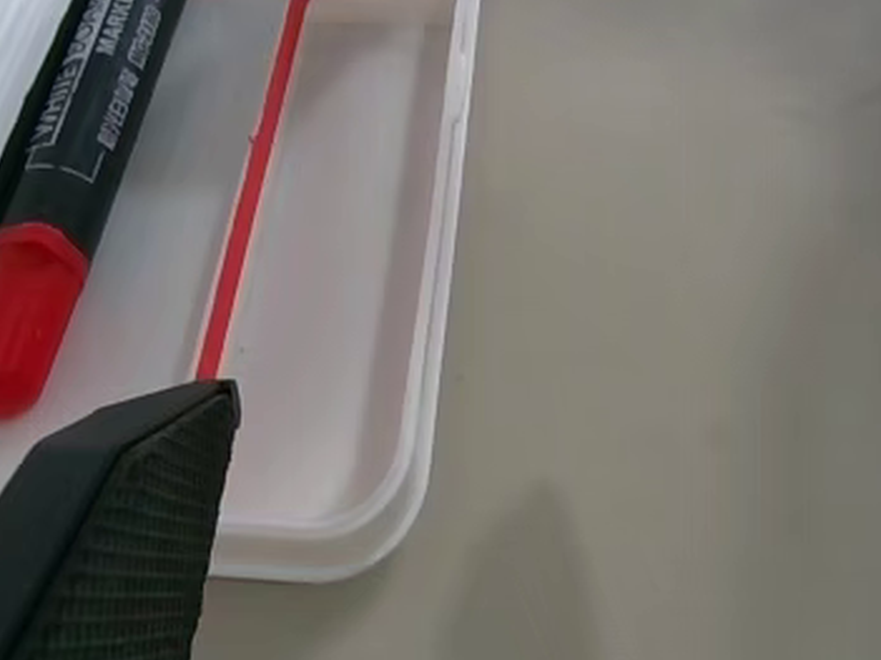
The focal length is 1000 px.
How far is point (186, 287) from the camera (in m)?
0.183
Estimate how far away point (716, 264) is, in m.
0.197
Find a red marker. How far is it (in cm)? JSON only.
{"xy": [66, 169], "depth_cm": 17.9}
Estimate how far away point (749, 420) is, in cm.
18.0
